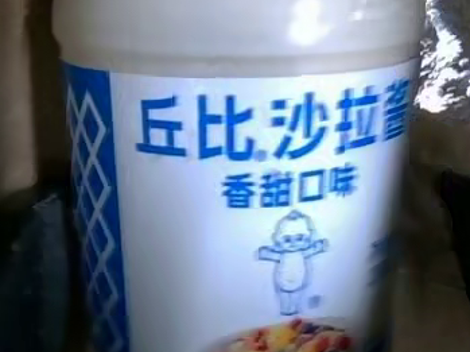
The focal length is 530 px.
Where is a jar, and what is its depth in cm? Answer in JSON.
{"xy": [236, 170], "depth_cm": 6.6}
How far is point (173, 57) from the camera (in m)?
0.062
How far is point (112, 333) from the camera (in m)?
0.081
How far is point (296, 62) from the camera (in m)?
0.062
